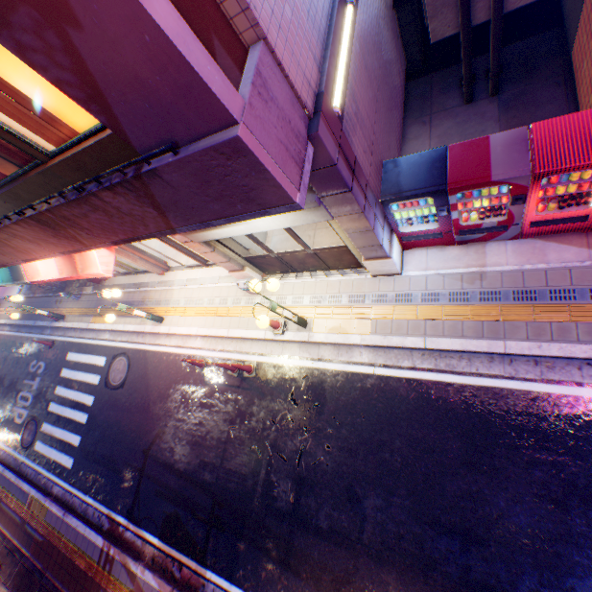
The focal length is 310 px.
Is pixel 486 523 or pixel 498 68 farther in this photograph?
pixel 498 68

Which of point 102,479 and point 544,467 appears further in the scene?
point 102,479

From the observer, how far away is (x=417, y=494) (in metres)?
5.85

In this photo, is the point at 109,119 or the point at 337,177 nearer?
the point at 109,119

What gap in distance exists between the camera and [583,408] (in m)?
5.15

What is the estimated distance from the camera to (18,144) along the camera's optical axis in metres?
5.53

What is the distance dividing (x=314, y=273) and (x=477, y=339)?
410cm

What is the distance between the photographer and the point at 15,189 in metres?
6.88

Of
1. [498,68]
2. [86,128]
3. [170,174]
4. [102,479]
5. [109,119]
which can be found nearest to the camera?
[109,119]

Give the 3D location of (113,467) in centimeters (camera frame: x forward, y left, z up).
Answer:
(1006, 604, -569)

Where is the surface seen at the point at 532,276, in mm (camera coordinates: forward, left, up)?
(5932, -4502, 365)

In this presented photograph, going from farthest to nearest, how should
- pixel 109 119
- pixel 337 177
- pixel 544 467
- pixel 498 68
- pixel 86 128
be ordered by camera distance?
pixel 498 68 → pixel 86 128 → pixel 544 467 → pixel 337 177 → pixel 109 119

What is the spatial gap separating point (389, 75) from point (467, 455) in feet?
27.7

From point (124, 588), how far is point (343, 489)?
6.86m

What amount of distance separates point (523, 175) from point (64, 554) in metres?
15.4

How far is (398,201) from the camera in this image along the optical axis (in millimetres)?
5602

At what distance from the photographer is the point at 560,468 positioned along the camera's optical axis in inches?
199

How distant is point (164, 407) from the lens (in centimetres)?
983

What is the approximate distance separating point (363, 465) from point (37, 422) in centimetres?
1456

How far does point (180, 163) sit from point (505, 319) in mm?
6129

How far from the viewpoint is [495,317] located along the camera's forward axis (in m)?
6.00

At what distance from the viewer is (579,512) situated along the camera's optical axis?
15.7 ft

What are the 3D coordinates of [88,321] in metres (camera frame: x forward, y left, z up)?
(13.53, 9.23, -1.16)
